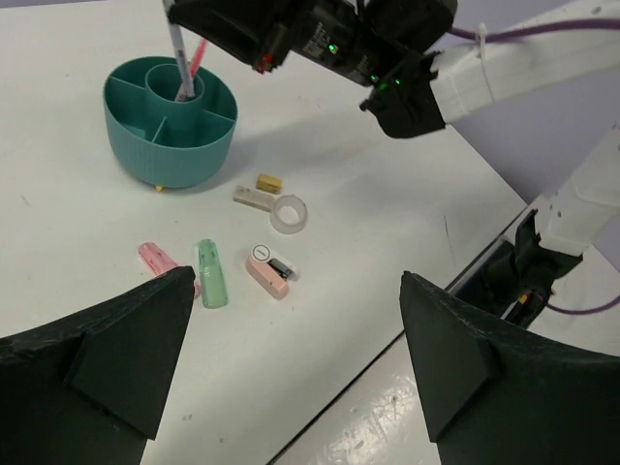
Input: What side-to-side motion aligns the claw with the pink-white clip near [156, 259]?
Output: 0.168 m to the left
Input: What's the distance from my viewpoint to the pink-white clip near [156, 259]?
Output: Around 0.426 m
